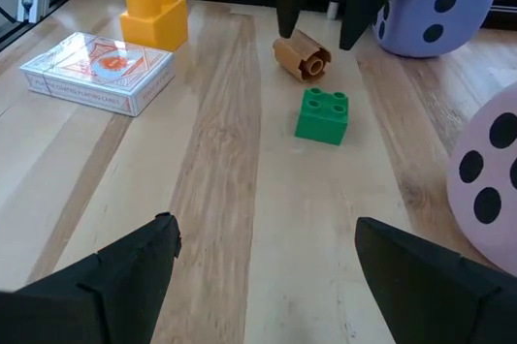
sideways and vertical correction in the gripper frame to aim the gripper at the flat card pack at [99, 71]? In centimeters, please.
11.1cm to the left, 4.6cm up
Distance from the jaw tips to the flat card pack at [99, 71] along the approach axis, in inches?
5.6in
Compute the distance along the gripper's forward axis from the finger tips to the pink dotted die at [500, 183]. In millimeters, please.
39mm
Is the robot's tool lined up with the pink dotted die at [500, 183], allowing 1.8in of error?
nope
